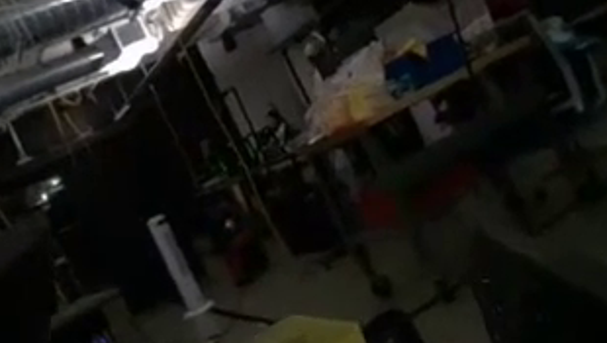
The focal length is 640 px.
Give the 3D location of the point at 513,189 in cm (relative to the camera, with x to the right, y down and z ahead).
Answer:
(118.2, 9.5, 385.0)

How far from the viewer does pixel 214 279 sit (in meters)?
4.904

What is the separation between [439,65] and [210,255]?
7.853 feet

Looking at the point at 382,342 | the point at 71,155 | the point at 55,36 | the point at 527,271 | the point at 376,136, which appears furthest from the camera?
the point at 71,155

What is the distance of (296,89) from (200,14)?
1.019 meters

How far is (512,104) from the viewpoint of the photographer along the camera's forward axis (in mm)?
3804

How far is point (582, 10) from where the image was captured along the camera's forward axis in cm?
363.0

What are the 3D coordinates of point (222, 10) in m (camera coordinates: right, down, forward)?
(-0.662, -1.295, 5.044)

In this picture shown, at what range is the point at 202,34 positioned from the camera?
16.880ft

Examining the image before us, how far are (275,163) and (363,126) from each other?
1935mm

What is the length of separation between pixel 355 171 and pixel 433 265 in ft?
2.164

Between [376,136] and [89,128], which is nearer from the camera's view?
[376,136]

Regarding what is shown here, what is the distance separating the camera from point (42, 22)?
408.3cm

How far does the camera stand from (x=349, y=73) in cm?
334.1

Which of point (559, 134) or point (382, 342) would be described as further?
point (559, 134)

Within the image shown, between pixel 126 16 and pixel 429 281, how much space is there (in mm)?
2780

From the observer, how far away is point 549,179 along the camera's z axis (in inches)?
155.28

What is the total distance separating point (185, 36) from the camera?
4836 millimetres

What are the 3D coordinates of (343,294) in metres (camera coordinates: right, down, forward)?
(0.220, 0.723, 3.862)

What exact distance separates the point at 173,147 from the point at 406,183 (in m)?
2.232

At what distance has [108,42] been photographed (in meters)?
4.866

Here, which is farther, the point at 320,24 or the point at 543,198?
the point at 320,24

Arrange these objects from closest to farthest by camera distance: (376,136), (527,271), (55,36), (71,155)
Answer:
(527,271)
(376,136)
(55,36)
(71,155)
